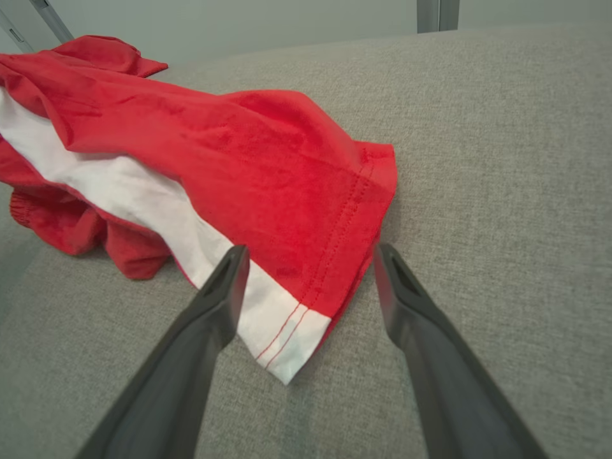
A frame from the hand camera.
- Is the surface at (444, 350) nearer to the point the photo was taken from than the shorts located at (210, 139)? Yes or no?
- Yes
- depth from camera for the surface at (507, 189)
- ~15.4 cm
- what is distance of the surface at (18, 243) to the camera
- ~24.6 cm
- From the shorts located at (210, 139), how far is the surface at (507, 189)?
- ~15.0 cm
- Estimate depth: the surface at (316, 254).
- ~14.4 cm
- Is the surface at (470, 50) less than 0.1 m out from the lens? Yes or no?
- No
